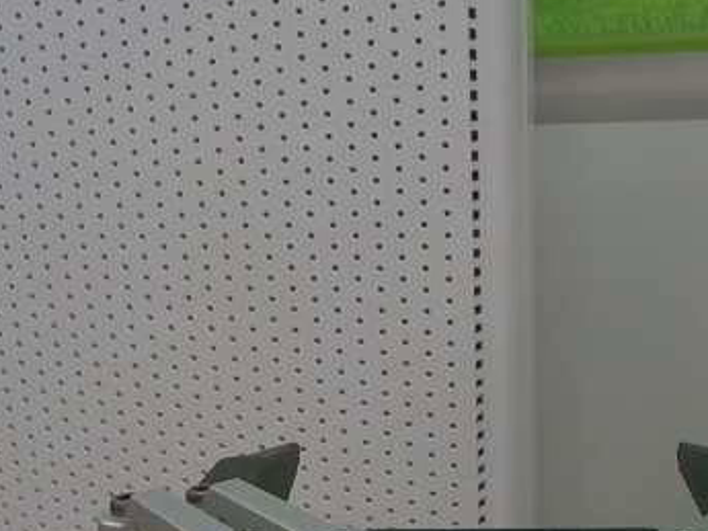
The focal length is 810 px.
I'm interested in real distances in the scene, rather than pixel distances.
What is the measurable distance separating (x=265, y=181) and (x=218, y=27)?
0.113 meters

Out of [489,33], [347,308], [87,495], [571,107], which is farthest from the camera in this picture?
[571,107]

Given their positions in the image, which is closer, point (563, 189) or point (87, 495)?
point (87, 495)

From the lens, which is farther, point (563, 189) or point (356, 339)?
point (563, 189)

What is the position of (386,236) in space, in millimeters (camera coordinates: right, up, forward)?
(25, 20, 582)

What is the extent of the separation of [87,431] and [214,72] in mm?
310

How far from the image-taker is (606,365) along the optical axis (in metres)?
1.072

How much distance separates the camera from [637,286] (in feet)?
3.412

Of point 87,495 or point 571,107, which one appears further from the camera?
point 571,107

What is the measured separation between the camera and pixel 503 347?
589mm

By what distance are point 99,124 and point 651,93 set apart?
0.680m

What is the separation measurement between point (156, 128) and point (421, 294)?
0.230m

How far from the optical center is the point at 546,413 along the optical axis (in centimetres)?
110.1

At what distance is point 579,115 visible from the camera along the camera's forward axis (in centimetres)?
102.2

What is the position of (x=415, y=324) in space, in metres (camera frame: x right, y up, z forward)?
(0.046, -0.043, 0.588)

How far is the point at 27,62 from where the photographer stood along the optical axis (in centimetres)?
63.6

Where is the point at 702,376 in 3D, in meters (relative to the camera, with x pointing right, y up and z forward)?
(0.467, -0.149, 1.036)

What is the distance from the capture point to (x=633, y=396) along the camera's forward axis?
106.9cm

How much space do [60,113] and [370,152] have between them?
0.792 feet

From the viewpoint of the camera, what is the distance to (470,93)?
0.551m

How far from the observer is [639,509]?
109.1cm

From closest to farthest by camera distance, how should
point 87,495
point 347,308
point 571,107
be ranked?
point 347,308 < point 87,495 < point 571,107

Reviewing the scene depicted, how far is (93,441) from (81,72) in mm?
292
